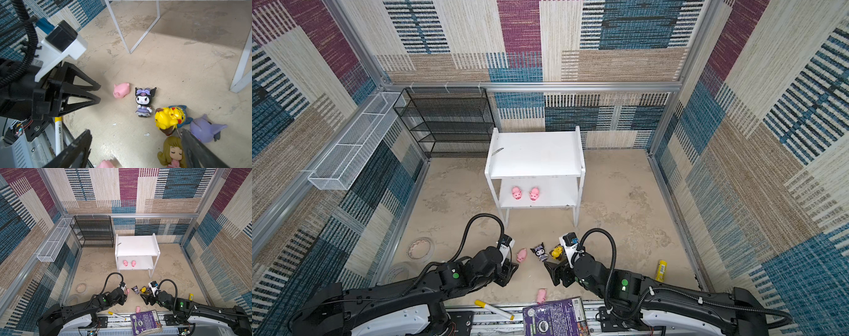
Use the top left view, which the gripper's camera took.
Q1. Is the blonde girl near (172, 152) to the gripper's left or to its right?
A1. In the photo, the blonde girl near (172, 152) is found to the right of the gripper.

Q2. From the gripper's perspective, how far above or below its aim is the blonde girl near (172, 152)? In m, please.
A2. In end-effector coordinates, the vertical delta from the gripper's pointing axis to the blonde girl near (172, 152) is 0.074 m down.

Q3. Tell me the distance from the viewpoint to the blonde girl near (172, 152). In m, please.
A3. Along the camera's viewing axis, the blonde girl near (172, 152) is 0.152 m out.

